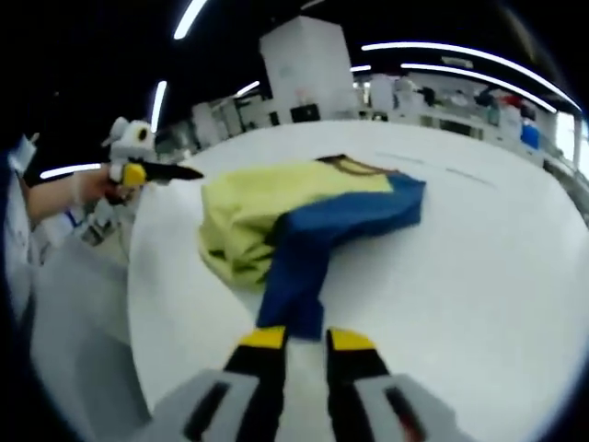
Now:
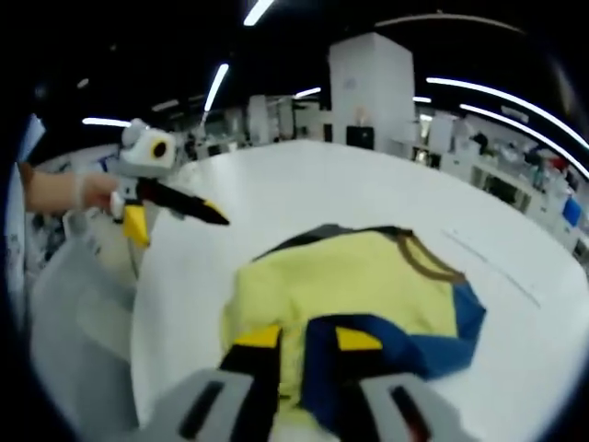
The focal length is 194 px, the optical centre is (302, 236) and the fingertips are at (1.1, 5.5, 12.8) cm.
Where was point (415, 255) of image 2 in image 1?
[349, 167]
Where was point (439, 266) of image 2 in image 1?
[372, 169]
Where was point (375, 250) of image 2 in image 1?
[313, 170]
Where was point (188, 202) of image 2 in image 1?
[169, 169]
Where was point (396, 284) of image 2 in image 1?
[333, 184]
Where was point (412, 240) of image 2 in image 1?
[346, 160]
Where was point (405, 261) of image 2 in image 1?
[340, 172]
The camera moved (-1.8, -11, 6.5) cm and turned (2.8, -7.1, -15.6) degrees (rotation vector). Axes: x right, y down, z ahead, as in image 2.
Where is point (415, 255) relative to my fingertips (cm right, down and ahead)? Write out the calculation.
In image 1: (349, 167)
Lens distortion: too large to triangulate
Estimated depth ≈ 26.9 cm
Right of the camera ≈ 17.9 cm
Down from the camera ≈ 3.0 cm
Offset = (right, down, depth) − fingertips = (17.9, 3.0, 26.9) − (1.1, 5.5, 12.8) = (16.8, -2.5, 14.1) cm
Is that point where the fingertips would close? no
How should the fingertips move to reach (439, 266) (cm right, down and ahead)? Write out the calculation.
In image 1: (372, 169)
Lens distortion: too large to triangulate
Estimated depth ≈ 24.3 cm
Right of the camera ≈ 21.1 cm
Down from the camera ≈ 4.6 cm
Offset = (right, down, depth) − fingertips = (21.1, 4.6, 24.3) − (1.1, 5.5, 12.8) = (20.0, -0.9, 11.5) cm
Is that point where the fingertips would close? no
